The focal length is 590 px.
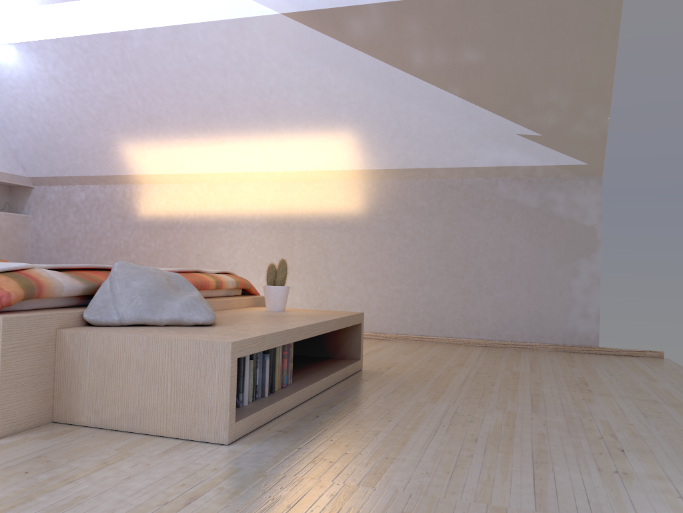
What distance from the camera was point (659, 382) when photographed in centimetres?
306

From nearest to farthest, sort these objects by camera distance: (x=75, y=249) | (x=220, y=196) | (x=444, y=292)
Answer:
1. (x=444, y=292)
2. (x=220, y=196)
3. (x=75, y=249)

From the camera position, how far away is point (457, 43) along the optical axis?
376 cm

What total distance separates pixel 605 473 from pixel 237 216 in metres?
3.84

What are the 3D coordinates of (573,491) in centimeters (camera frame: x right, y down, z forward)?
(57, 58, 147)

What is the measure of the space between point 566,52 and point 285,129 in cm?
203

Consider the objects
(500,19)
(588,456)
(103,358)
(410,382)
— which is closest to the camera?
(588,456)

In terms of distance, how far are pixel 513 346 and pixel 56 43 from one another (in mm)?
4092

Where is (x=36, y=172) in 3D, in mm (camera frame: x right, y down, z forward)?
(-2835, -784, 5496)

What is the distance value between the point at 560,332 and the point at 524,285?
41 cm

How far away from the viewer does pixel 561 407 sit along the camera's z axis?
240 centimetres

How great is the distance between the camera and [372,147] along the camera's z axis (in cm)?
443

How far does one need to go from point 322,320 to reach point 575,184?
2501 millimetres

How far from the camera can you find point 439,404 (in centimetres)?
239

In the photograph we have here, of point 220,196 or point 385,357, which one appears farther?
point 220,196

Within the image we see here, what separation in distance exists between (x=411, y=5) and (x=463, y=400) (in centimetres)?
247

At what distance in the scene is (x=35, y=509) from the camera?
1255mm

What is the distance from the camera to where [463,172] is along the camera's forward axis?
438 centimetres

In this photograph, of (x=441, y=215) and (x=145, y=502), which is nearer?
(x=145, y=502)

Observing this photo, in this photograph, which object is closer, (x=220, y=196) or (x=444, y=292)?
(x=444, y=292)

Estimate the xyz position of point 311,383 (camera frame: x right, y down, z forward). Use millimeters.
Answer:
(-123, 524, 2441)

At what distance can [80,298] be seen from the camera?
87.6 inches

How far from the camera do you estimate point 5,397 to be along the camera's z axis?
5.78ft
